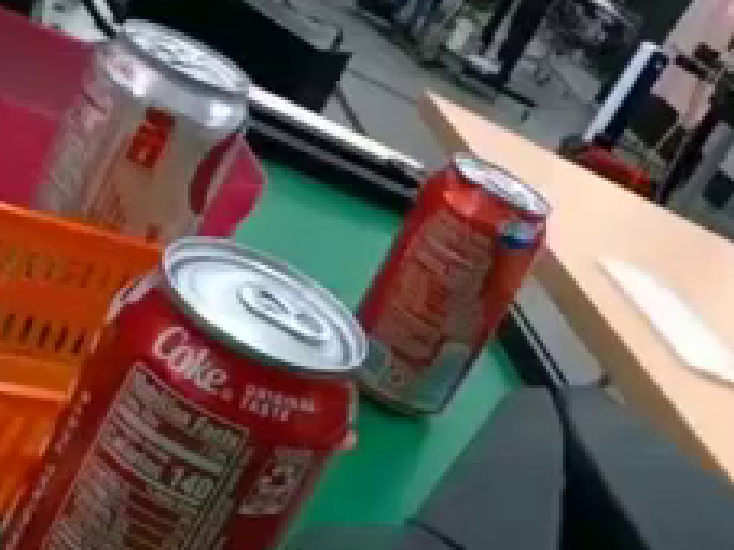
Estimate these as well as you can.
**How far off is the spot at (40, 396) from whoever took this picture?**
301 mm

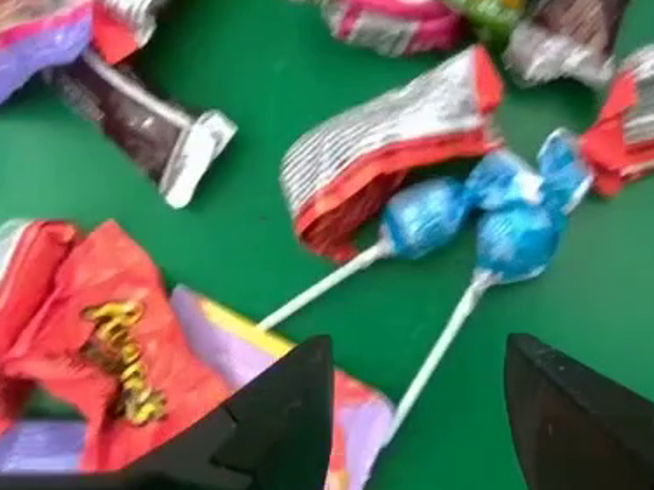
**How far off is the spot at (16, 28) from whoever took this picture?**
191 mm

